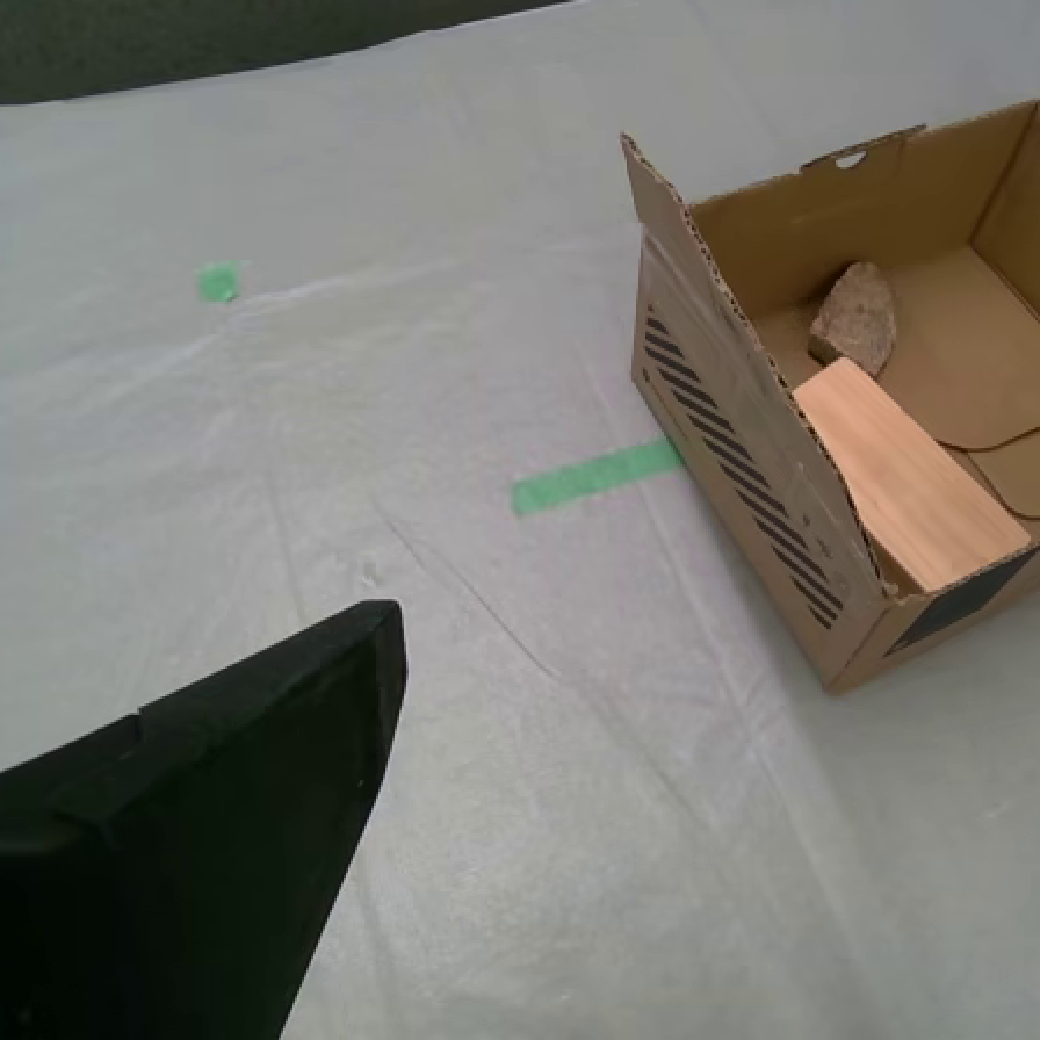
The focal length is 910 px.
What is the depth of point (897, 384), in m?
0.481
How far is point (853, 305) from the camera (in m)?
0.474
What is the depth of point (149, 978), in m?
0.062
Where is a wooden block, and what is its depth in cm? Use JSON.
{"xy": [855, 321], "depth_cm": 47.1}
